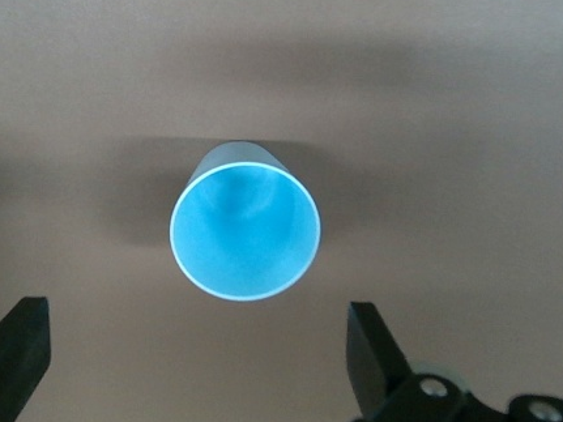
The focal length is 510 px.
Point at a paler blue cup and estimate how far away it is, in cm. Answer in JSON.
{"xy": [246, 220], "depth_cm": 34.2}
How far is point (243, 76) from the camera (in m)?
0.32
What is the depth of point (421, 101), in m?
0.33
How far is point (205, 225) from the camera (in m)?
0.32
